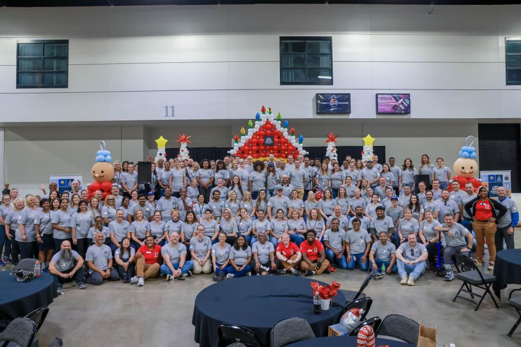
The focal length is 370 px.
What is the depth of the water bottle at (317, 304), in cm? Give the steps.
Opposite edges: (316, 291), (317, 313)
Actual size ≈ 22.5 cm
Size in pixels = √((317 − 316)² + (313 − 291)²) = 22 px
Distance from the camera = focal length × actual size / size in pixels = 370 × 22.5 / 22 = 378.4 cm
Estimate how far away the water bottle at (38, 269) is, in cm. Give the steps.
Opposite edges: (37, 260), (37, 277)
Actual size ≈ 22.7 cm
Size in pixels = 277 − 260 = 17 px
Distance from the camera = focal length × actual size / size in pixels = 370 × 22.7 / 17 = 494.1 cm
